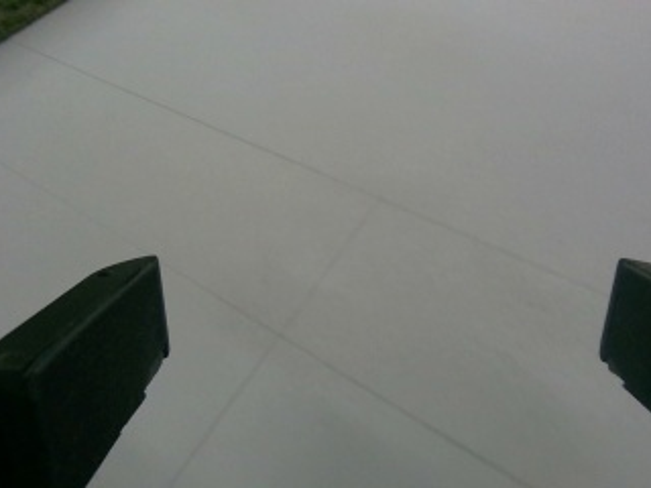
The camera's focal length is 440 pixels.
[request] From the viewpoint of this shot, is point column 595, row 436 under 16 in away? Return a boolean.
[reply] True
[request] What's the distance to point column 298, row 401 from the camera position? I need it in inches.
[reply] 7.5 in or so.
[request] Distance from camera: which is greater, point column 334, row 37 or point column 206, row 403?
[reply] Point column 334, row 37 sits farther back.
